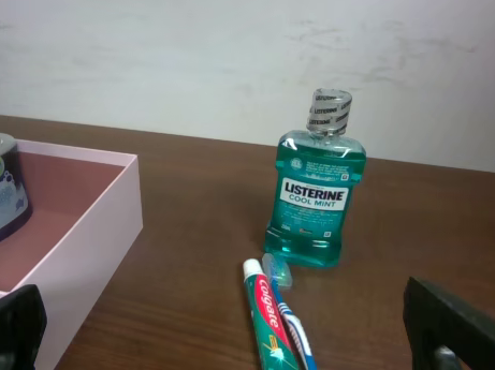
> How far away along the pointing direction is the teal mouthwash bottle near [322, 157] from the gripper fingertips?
20.6 centimetres
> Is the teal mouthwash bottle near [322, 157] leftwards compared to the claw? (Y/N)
N
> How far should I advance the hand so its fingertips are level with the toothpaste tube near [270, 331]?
12.1 centimetres
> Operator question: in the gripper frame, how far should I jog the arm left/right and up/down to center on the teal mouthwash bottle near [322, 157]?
9.4 centimetres to the right, 3.8 centimetres down
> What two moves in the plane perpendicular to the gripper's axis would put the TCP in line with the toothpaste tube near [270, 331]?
4.5 centimetres to the right, 14.9 centimetres down
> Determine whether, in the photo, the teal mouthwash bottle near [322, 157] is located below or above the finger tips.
above
